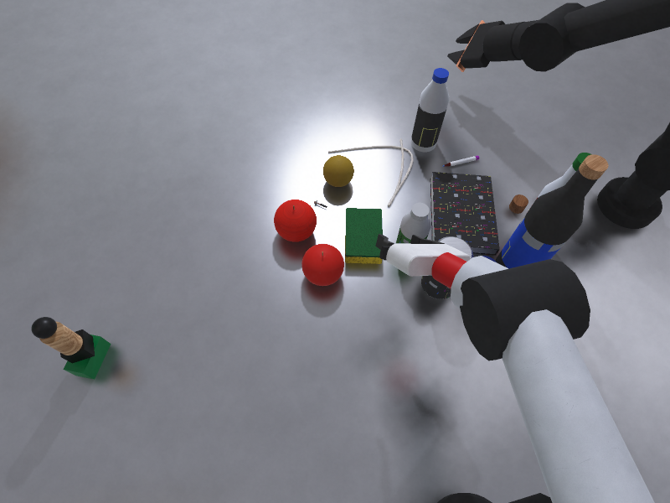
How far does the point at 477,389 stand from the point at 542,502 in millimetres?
276

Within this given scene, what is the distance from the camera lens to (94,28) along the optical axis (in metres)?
1.214

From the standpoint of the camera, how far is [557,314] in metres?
0.434

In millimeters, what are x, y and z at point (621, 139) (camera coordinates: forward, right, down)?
(1017, 675, -263)

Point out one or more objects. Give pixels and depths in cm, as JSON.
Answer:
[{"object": "ball", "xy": [43, 328], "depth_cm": 60.6}, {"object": "cylinder", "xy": [518, 204], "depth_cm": 88.8}]

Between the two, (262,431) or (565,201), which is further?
(262,431)

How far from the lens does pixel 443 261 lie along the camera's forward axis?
1.791 ft

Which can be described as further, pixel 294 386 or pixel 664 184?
pixel 664 184

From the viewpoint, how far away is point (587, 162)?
0.581 meters

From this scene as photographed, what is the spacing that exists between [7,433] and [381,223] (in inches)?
28.31

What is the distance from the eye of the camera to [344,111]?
3.459 feet

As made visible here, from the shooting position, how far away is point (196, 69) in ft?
3.705

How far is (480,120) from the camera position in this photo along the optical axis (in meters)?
1.044

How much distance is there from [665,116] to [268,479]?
120.1 centimetres

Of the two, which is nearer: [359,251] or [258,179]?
[359,251]

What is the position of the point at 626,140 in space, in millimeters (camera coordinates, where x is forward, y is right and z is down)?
(1015, 684, -261)

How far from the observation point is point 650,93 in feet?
3.605

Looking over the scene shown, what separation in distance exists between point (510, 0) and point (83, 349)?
1.440 metres
